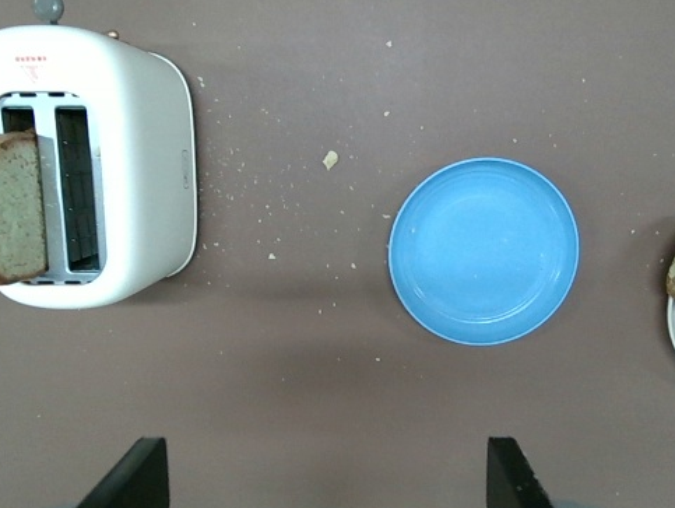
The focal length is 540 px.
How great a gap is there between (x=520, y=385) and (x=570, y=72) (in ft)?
1.125

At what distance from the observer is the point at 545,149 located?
1.826 ft

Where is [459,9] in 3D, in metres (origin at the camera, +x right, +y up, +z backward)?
(0.123, 0.248, -0.536)

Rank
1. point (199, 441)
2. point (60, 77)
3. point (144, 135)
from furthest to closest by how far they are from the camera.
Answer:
point (199, 441)
point (144, 135)
point (60, 77)

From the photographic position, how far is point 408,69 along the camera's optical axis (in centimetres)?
54.9

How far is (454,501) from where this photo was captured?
63.2cm

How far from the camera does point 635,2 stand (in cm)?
52.5

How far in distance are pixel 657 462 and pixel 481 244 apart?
33.5cm

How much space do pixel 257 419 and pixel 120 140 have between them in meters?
0.353

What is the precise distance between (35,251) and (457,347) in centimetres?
41.9

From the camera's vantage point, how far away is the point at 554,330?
0.590 meters

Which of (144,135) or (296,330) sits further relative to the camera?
(296,330)

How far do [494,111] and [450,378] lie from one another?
11.62 inches

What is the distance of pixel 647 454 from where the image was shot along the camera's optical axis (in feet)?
1.998

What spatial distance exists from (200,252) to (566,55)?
1.434 feet

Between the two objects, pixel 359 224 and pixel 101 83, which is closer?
pixel 101 83

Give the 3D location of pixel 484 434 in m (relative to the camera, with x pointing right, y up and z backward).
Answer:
(0.169, -0.207, -0.616)

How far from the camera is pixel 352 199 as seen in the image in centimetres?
57.7

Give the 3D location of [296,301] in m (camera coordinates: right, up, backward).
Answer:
(-0.044, -0.052, -0.600)

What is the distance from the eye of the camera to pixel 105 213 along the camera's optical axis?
16.80 inches

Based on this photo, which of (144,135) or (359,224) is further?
(359,224)

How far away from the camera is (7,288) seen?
17.35 inches

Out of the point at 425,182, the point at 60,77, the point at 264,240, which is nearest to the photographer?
the point at 60,77
